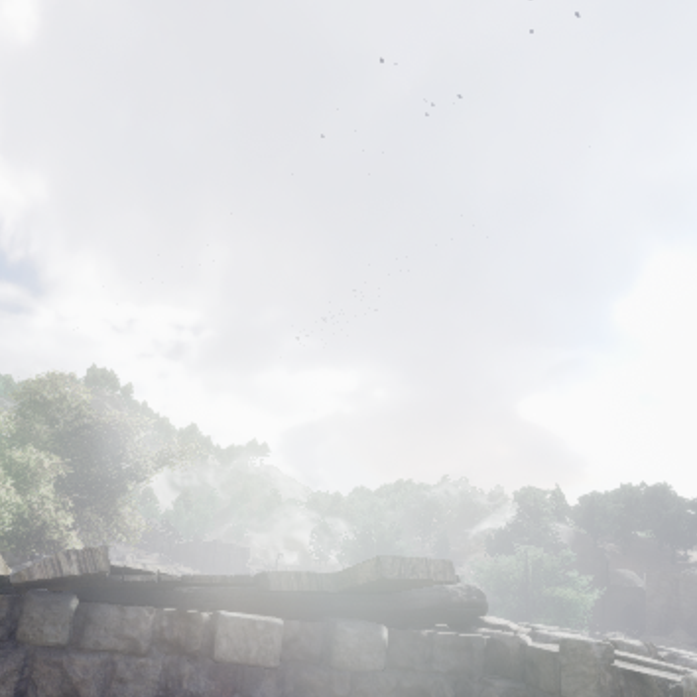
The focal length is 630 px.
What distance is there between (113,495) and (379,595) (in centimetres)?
2514

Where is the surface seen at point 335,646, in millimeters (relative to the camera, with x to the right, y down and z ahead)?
(-115, 2451, 4868)

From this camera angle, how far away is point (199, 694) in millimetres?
4379

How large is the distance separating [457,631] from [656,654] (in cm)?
191

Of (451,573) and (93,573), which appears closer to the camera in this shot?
(93,573)

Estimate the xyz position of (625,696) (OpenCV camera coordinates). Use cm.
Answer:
(189, 246, 447)

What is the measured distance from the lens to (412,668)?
206 inches

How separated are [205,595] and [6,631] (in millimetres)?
1713

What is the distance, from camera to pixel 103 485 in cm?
2867

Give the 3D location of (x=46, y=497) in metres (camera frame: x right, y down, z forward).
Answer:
(-9.91, 4.99, 18.87)

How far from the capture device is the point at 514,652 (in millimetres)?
5462

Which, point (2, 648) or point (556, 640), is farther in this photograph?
point (556, 640)

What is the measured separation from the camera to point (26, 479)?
17.0 metres

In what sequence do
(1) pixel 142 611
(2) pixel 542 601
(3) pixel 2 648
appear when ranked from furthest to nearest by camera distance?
(2) pixel 542 601
(1) pixel 142 611
(3) pixel 2 648

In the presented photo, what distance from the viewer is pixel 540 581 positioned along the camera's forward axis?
204ft

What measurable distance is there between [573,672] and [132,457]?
25312mm

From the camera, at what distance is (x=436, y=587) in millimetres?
6206

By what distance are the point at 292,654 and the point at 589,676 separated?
7.25 feet

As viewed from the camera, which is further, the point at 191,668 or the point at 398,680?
the point at 398,680

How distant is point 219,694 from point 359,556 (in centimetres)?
7177

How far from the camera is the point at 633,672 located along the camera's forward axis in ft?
14.6

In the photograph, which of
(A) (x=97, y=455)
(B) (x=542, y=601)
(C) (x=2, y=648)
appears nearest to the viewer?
(C) (x=2, y=648)

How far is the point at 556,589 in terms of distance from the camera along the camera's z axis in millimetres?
61402
